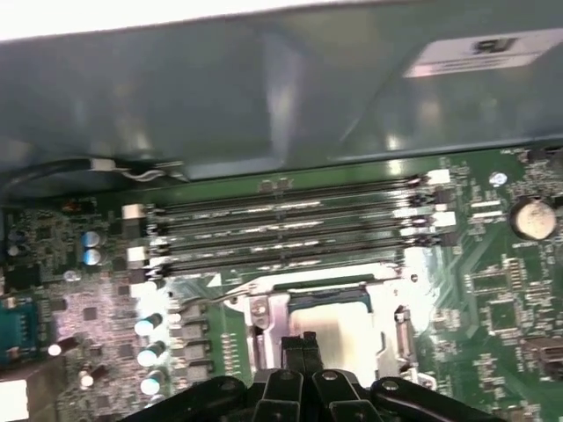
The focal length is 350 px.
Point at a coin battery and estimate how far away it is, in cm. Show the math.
Position in the image: (532, 221)
Edge pixels: (532, 194), (532, 240)
Size in pixels = 240 - 194 = 46 px
Physical size ≈ 2.4 cm
Distance = focal length · physical size / size in pixels = 350 · 2.4 / 46 = 18.3 cm
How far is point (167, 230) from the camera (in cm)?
17.8
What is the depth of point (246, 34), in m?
0.062
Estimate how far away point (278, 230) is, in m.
0.180
